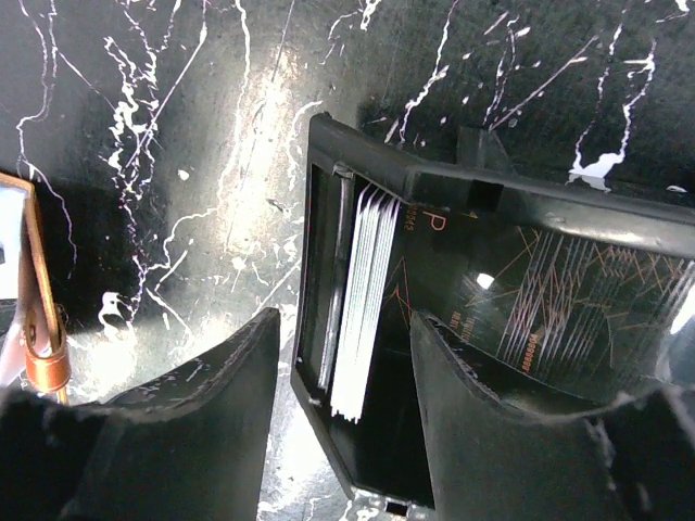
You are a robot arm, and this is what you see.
[request] Camera-to-spot at <352, 94> range?
[reply] 16.6 cm
[request] What depth does the camera see the spot at <297, 127> at?
[reply] 17.6 cm
[request] For this image, determine the depth of the spot at <311, 188>.
[reply] 14.8 cm
